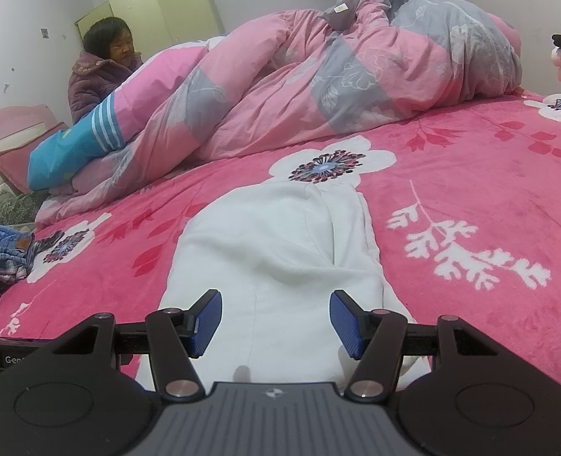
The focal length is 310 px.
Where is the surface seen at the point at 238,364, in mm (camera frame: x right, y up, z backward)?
(-26, -86, -184)

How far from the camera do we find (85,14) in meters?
1.680

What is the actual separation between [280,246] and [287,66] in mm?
693

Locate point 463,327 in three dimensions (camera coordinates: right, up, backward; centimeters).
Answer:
(5.2, -2.9, -7.5)

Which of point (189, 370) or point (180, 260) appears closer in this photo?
point (189, 370)

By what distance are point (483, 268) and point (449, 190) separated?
5.62 inches

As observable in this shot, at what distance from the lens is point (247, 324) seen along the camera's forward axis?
216 mm

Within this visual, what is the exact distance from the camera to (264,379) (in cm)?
16.6

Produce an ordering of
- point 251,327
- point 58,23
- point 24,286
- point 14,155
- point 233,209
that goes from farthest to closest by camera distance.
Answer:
point 58,23 → point 14,155 → point 24,286 → point 233,209 → point 251,327

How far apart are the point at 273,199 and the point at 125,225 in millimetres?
377

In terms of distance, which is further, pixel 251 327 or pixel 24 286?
pixel 24 286

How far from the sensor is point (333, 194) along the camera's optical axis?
36.5cm

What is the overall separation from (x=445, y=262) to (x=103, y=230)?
632mm

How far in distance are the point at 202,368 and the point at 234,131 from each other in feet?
2.069

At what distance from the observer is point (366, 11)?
2.232 feet

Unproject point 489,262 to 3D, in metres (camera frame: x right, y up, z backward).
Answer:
(0.166, -0.028, -0.208)

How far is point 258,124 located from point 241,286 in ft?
1.702

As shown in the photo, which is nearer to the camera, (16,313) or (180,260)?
(180,260)

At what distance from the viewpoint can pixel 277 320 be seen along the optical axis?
21.1cm

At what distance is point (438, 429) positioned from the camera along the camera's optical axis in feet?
0.134

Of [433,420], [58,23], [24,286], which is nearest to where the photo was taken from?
[433,420]

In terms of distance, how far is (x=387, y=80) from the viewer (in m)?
0.563

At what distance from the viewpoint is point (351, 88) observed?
58.6 centimetres
